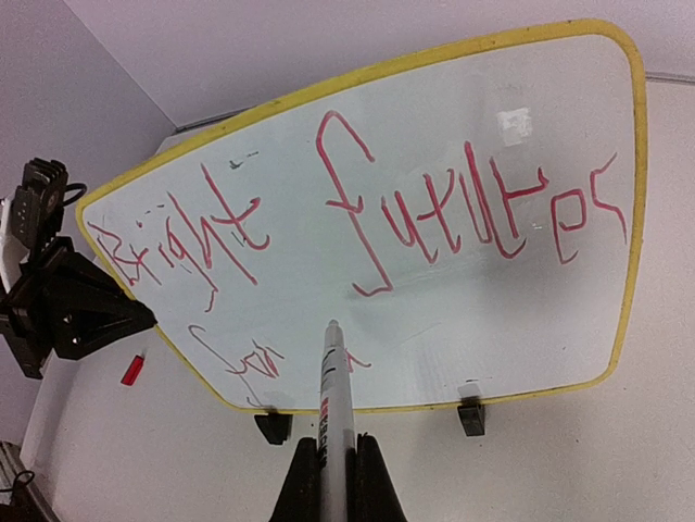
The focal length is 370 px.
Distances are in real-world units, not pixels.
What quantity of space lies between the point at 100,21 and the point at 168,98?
224 millimetres

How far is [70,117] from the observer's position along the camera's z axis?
1.767 feet

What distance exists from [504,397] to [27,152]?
753 millimetres

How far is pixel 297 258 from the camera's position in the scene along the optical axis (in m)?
0.177

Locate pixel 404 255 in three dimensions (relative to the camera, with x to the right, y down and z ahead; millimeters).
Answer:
(29, -3, 164)

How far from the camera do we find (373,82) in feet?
0.394

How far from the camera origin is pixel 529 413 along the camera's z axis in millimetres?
223

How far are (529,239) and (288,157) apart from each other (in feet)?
0.349

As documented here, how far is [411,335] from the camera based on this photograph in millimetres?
195

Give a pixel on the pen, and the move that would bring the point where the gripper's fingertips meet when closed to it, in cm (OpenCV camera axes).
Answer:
[335,381], offset (-0.4, -1.0, 3.1)

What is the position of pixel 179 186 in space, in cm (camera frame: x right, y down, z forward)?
(-7.5, -3.5, 16.4)

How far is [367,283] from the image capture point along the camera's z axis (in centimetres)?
17.8

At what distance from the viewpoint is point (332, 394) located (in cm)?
11.7

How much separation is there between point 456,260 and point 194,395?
1.009 ft

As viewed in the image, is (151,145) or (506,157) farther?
(151,145)

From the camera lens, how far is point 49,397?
0.467m

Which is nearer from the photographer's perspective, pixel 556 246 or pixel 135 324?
pixel 556 246
